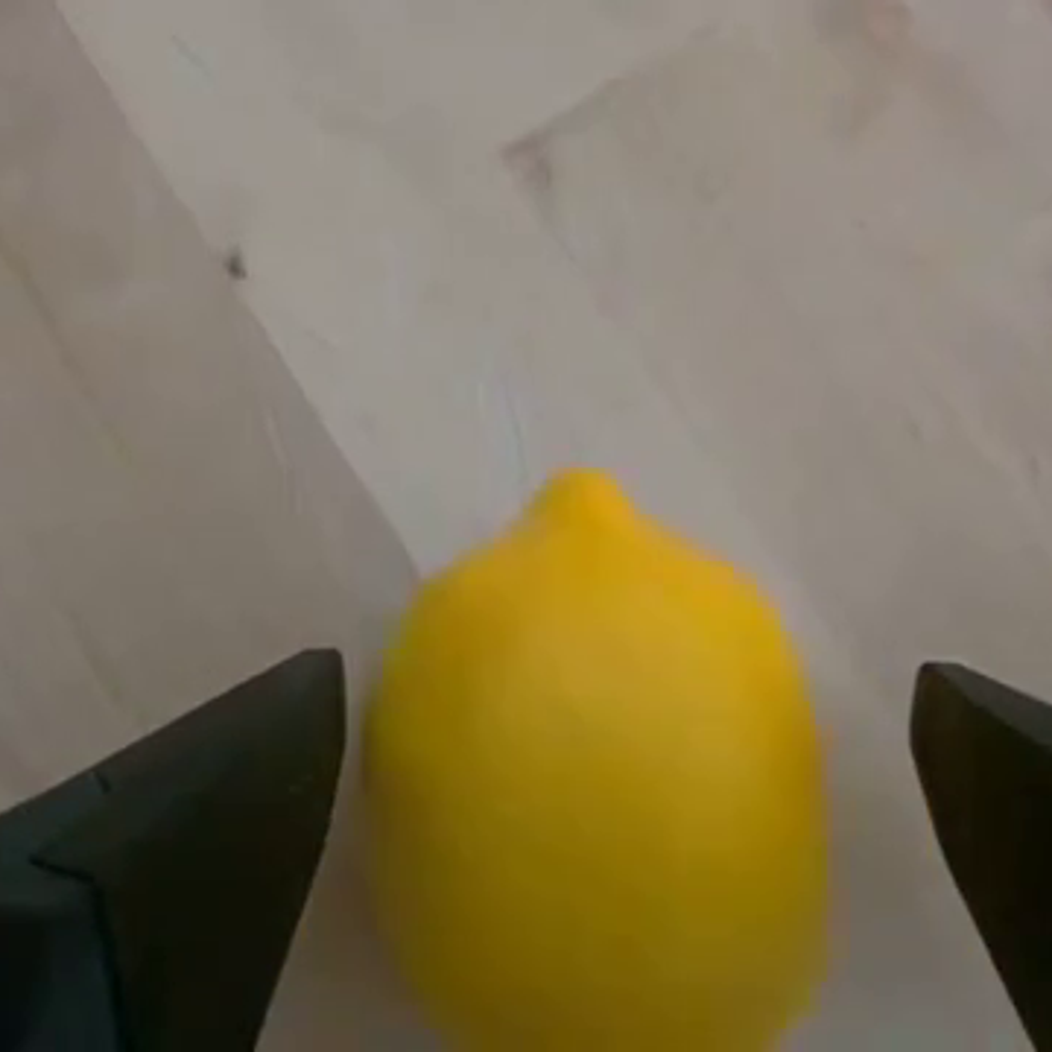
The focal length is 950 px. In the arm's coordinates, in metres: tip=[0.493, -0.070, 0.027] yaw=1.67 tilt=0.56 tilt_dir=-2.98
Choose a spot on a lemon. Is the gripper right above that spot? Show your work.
Lemon: pixel (603, 772)
Where the gripper would land: (644, 691)
Error right in the image: about -0.005 m
Error up in the image: about -0.009 m
Image right, in the arm's axes = (cos(yaw), sin(yaw)) = (cos(1.67), sin(1.67)) = (-0.099, 0.995)
Image up, in the arm's axes = (-sin(yaw), cos(yaw)) = (-0.995, -0.099)
Move = error right * image right + error up * image up = -0.005 * (-0.099, 0.995) + (-0.009) * (-0.995, -0.099) = (0.009, -0.004) m
Goal = tip + move = (0.493, -0.070) + (0.009, -0.004) = (0.502, -0.074) m
Length of the move = sqrt(0.009^2 + (-0.004)^2) = 0.010 m
Lined up (within 0.02 m)? 0.010 < 0.02, so yes
